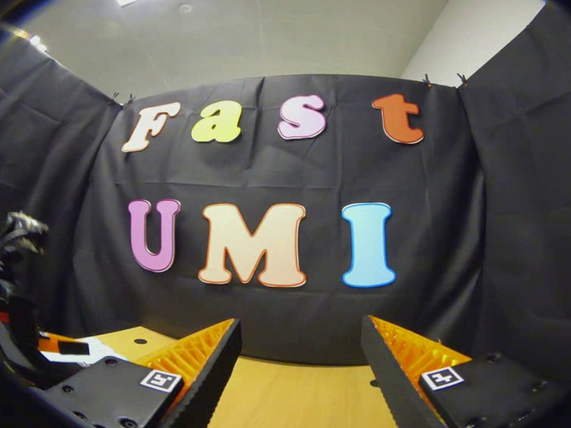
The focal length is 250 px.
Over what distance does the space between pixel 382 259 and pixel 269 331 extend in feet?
1.455

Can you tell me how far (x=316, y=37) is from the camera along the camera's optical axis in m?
1.538

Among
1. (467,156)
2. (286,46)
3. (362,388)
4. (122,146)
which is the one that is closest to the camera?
(362,388)

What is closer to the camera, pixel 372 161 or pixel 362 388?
pixel 362 388

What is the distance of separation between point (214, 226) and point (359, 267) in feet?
1.601

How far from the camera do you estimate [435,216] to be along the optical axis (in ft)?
2.312

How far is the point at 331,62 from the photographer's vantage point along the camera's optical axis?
1860 millimetres

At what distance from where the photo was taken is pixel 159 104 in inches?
40.79

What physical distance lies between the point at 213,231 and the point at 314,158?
1.474ft

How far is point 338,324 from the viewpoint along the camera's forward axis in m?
0.661

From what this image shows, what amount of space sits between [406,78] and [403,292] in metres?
2.244

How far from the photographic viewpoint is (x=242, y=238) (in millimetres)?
756

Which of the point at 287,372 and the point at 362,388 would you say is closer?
the point at 362,388

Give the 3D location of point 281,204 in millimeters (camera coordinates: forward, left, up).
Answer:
(778, 12, 33)

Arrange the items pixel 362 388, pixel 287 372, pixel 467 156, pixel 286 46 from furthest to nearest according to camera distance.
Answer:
pixel 286 46
pixel 467 156
pixel 287 372
pixel 362 388

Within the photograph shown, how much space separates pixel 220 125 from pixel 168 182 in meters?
0.338

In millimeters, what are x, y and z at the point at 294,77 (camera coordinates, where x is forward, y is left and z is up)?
(949, -31, 715)

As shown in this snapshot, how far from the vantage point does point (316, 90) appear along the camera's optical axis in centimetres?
90.7

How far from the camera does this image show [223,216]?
0.782 m

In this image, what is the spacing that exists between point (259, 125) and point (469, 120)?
3.143 feet

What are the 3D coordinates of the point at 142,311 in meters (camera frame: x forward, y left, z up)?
(0.753, 0.572, -0.434)

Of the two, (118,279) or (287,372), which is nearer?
(287,372)
